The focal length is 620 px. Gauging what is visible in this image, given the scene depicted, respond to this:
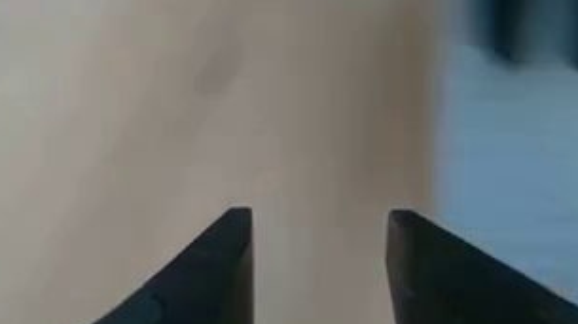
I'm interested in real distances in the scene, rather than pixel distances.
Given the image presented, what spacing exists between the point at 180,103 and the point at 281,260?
65mm

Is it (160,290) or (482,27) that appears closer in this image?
(160,290)

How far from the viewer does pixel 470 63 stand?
219mm

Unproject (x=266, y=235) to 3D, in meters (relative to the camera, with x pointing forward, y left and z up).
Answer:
(0.191, 0.007, -0.022)

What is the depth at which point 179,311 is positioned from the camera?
0.072 meters

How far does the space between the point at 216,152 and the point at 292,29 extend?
0.184ft

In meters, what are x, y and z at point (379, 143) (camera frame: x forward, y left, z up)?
(0.205, -0.029, 0.006)

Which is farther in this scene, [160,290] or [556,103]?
[556,103]

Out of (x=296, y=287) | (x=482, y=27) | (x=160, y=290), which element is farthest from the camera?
(x=482, y=27)

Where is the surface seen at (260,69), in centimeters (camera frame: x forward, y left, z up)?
(21.7, 1.0, 3.3)

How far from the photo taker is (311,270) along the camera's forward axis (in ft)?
0.612

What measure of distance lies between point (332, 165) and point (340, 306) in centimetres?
4.5

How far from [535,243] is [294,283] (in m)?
0.073

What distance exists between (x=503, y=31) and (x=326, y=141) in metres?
0.071

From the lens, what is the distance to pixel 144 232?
0.623 feet

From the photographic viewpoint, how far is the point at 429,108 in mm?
211

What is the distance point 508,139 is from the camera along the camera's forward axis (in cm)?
20.6

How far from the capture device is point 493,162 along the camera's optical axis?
20.2cm

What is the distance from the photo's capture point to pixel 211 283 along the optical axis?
8.2cm

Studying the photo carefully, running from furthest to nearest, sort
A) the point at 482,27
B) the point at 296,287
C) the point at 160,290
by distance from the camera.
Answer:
the point at 482,27 > the point at 296,287 > the point at 160,290

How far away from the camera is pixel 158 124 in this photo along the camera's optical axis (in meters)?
0.206

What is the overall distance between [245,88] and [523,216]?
99mm
